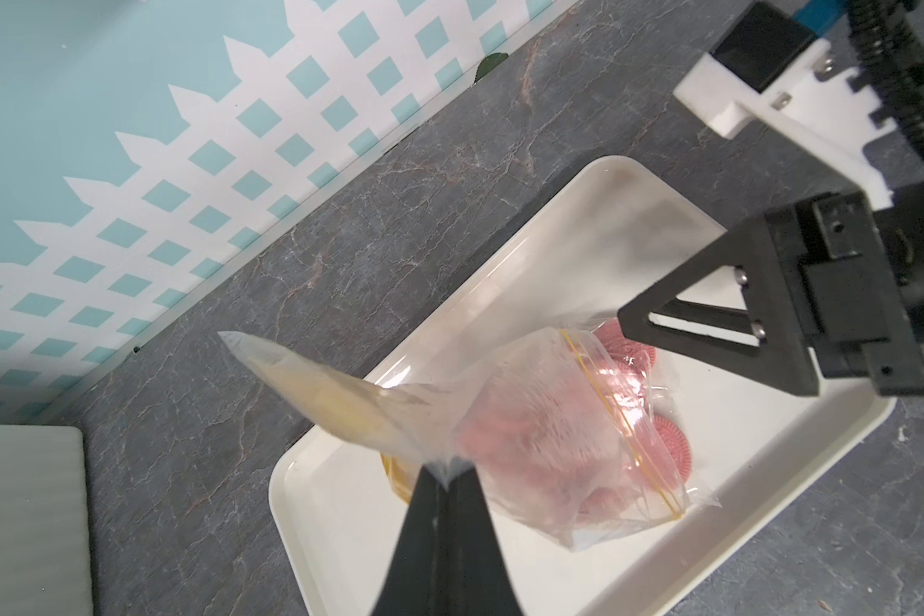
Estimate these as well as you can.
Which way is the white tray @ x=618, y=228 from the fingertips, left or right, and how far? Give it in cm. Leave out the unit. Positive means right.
13.8
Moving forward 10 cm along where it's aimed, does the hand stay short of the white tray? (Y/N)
Y
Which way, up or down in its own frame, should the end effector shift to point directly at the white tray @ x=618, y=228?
down
